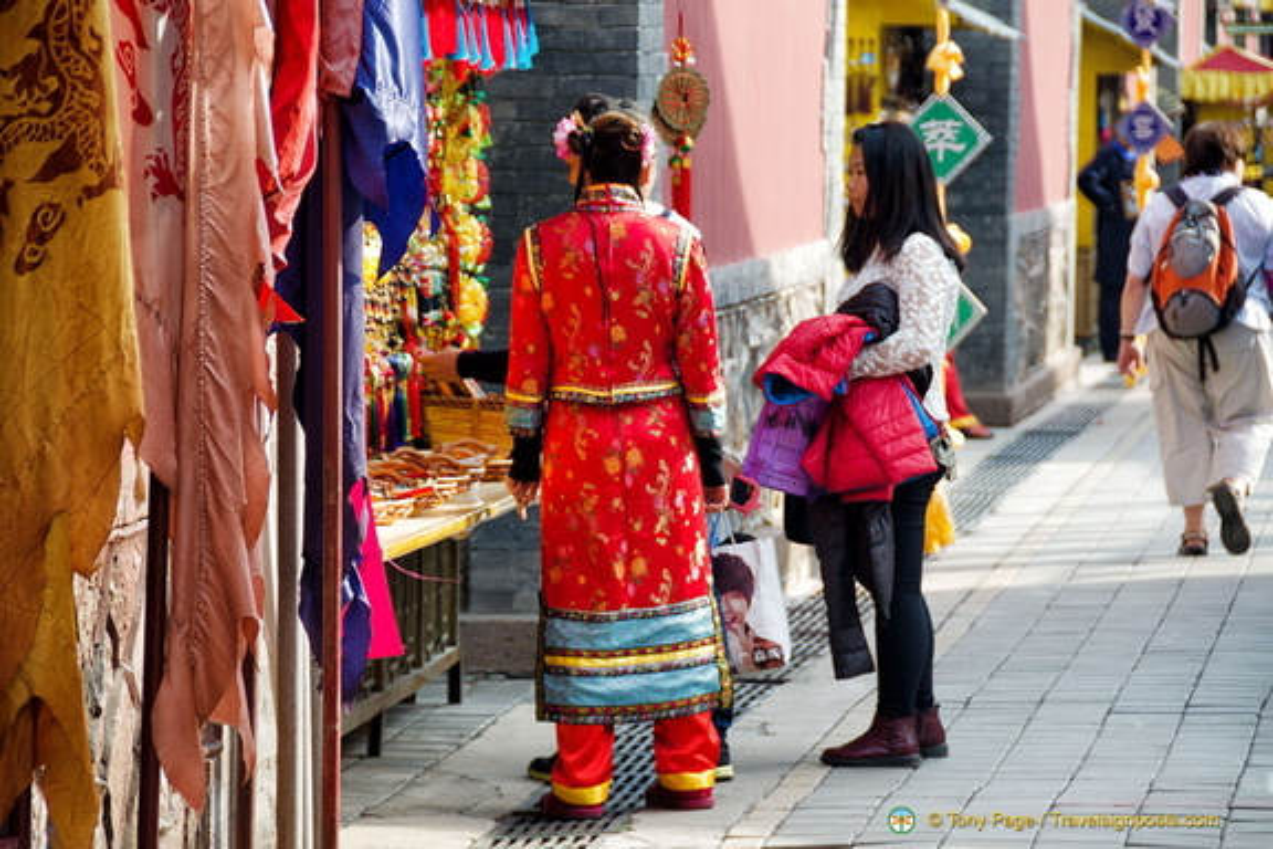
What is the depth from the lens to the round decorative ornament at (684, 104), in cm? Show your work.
Opposite edges: (675, 66), (674, 143)
Real size parallel to the image plane: about 26.4 cm
Apparent size = sqrt((675 - 674)^2 + (143 - 66)^2) = 77 px
Focal length: about 4570 px
Depth = focal length * real size / apparent size = 4570 * 26.4 / 77 = 1566.9 cm
